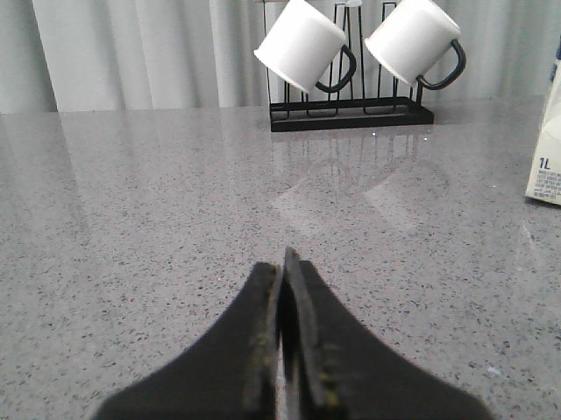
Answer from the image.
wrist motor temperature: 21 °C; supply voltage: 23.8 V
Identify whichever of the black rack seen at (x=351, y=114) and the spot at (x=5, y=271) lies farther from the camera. The black rack seen at (x=351, y=114)
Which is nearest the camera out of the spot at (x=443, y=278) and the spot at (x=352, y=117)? The spot at (x=443, y=278)
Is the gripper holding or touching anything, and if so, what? It doesn't appear to be holding anything
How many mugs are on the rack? There are two mugs on the rack.
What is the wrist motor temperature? 21 °C
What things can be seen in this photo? Mugs, a black rack, a speckled countertop, a partly visible cream-coloured object, a dark pointed gripper tip
